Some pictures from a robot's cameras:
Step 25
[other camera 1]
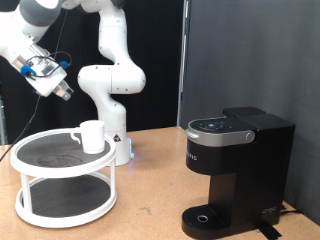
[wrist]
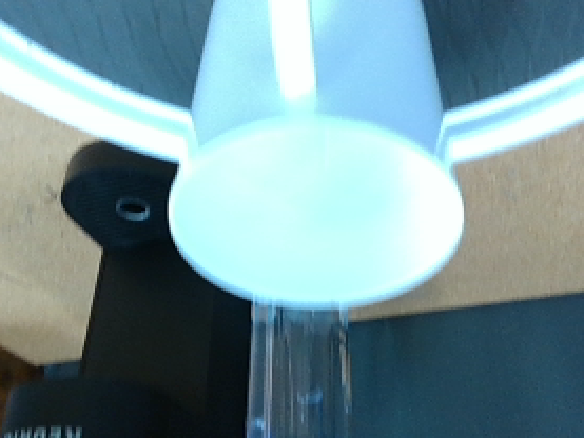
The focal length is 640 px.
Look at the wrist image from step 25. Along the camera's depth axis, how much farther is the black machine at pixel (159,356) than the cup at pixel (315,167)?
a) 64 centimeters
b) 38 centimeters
b
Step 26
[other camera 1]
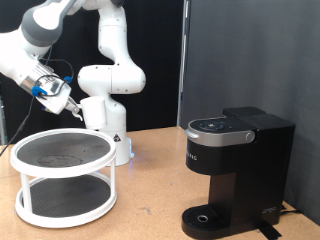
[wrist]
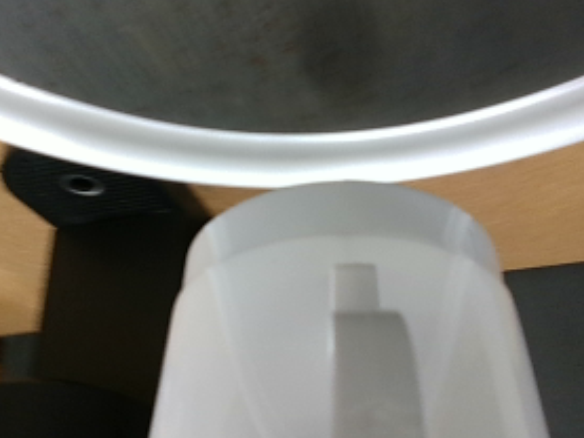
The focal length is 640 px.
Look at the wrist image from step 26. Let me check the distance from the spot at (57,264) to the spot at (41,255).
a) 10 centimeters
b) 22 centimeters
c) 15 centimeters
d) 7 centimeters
c
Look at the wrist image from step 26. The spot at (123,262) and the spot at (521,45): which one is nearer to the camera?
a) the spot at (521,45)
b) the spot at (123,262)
a
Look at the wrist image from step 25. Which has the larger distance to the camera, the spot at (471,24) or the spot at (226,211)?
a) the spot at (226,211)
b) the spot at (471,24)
b
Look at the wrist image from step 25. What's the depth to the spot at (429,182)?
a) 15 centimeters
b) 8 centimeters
a
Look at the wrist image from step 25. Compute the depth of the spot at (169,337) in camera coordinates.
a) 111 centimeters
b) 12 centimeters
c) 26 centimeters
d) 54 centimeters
d
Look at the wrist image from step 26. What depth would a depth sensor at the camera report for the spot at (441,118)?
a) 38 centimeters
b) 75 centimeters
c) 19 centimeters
c
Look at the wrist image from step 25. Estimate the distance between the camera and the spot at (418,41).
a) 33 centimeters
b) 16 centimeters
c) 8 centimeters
b
